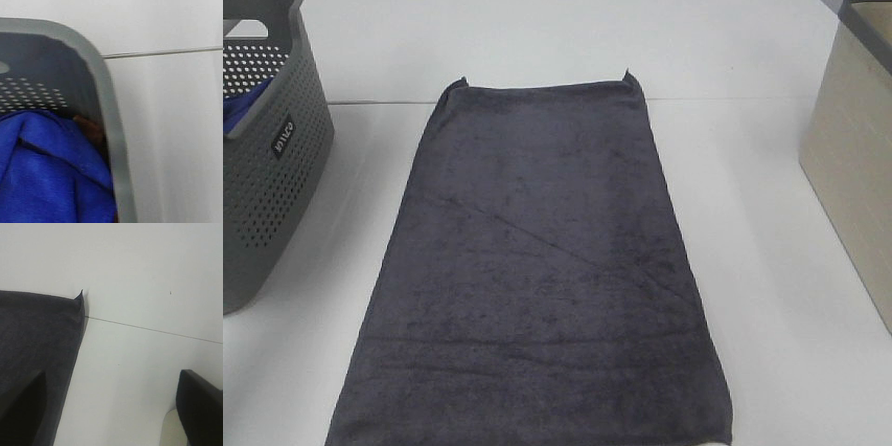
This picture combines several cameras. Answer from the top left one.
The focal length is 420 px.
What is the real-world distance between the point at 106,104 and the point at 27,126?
0.122m

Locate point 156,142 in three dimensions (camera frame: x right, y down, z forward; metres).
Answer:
(0.045, 0.032, 0.426)

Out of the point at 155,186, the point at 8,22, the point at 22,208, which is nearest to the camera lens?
the point at 8,22

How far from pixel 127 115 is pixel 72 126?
0.093 metres

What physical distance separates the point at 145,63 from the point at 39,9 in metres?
0.131

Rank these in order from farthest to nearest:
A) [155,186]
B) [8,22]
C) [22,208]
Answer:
1. [155,186]
2. [22,208]
3. [8,22]

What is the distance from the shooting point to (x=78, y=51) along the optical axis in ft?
0.813

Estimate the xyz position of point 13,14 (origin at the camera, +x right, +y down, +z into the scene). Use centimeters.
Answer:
(-10.7, -10.6, 46.7)

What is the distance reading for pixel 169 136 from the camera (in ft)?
1.400

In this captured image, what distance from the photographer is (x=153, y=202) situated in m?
0.410

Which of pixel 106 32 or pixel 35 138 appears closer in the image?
pixel 35 138

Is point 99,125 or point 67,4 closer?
point 99,125

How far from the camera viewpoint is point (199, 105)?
0.434m

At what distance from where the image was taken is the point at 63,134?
349 mm

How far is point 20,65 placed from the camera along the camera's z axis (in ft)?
0.956

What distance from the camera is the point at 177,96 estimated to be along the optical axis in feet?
1.434

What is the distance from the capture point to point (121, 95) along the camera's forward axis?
0.440 metres

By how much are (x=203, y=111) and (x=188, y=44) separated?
7.4 centimetres

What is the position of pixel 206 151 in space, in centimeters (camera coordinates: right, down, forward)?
(9.4, 4.0, 42.1)

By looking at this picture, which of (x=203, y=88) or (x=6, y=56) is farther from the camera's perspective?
(x=203, y=88)

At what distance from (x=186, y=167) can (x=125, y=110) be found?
0.277 ft

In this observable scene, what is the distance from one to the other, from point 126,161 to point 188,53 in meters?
0.229

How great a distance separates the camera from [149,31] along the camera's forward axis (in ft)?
1.493
